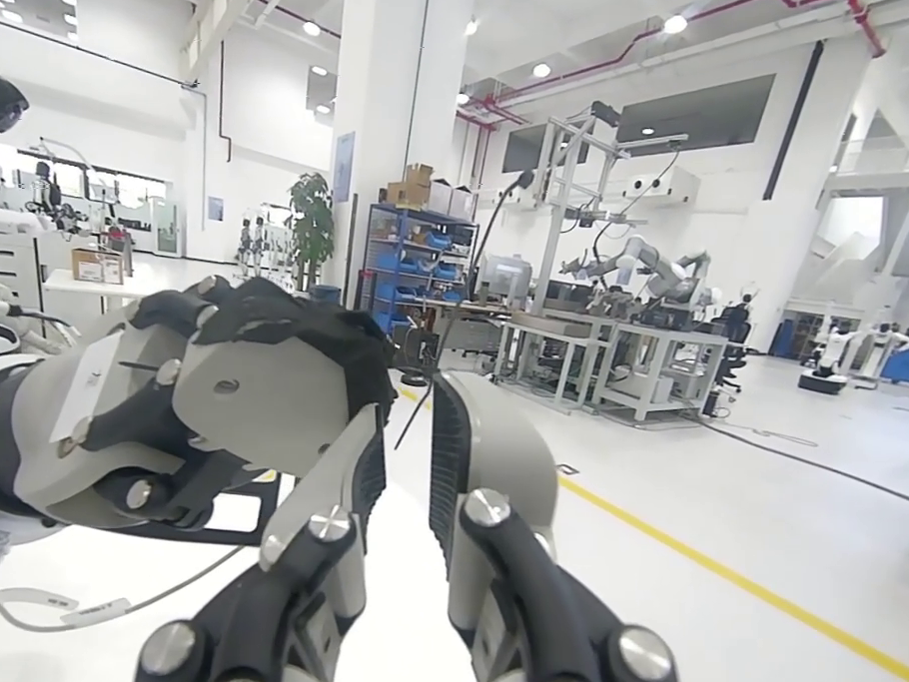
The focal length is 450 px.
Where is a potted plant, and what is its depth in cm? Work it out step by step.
Pixel: (310, 195)
Endpoints: (309, 173), (314, 283)
Size in the image = √((314 - 309)² + (283 - 173)²) = 110 px
Physical size ≈ 127.1 cm
Depth = focal length · physical size / size in the image = 450 · 127.1 / 110 = 520.0 cm
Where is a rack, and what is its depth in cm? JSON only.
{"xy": [416, 253], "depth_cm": 508.5}
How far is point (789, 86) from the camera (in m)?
5.010
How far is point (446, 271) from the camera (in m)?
5.137
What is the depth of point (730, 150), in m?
5.408
